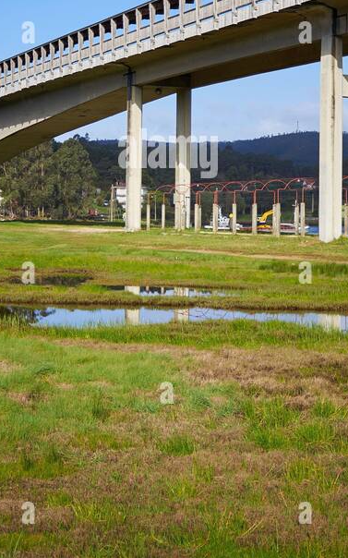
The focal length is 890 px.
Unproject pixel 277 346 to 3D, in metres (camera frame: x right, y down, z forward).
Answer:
(1.52, 0.98, 13.19)

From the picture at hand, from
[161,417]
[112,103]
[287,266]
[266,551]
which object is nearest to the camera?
[266,551]

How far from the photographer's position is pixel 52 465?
7.08m

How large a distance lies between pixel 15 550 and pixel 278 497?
1.91 meters

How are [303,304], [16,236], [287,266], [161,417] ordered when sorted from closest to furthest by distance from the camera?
[161,417]
[303,304]
[287,266]
[16,236]

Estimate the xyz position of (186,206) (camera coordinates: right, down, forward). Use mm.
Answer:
(832, -5037, 61085)

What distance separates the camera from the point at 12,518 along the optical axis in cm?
587

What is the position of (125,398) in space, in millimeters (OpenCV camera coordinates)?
(-514, 1243, 9458)

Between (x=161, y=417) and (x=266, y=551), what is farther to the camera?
(x=161, y=417)

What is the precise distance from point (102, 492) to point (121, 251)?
3033 cm

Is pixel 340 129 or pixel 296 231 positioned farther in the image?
pixel 296 231

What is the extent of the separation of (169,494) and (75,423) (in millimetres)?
2175

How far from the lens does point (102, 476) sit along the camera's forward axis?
22.2 feet

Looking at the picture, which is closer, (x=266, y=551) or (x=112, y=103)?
(x=266, y=551)

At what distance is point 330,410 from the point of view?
8920mm

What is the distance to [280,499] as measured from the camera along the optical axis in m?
6.25

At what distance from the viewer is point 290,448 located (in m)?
7.60

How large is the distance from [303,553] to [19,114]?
6807cm

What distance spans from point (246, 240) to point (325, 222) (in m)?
6.46

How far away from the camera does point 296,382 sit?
33.8ft

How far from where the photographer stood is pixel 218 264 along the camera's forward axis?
2952cm

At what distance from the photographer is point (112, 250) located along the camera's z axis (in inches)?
1462

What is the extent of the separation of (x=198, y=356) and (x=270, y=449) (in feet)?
15.4
